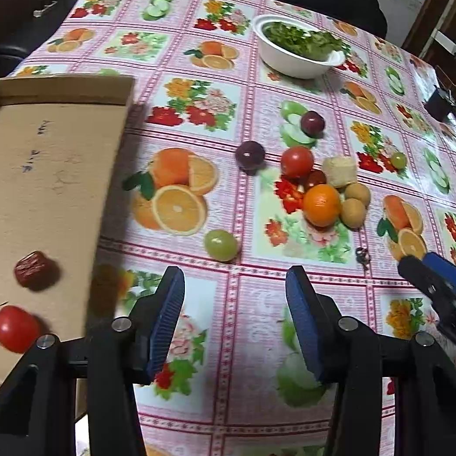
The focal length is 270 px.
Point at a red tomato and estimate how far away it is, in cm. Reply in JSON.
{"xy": [297, 160], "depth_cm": 23.8}
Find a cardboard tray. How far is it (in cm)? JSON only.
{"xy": [18, 179], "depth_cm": 18.7}
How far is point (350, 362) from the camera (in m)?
0.06
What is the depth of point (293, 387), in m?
0.15
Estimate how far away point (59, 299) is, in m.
0.15
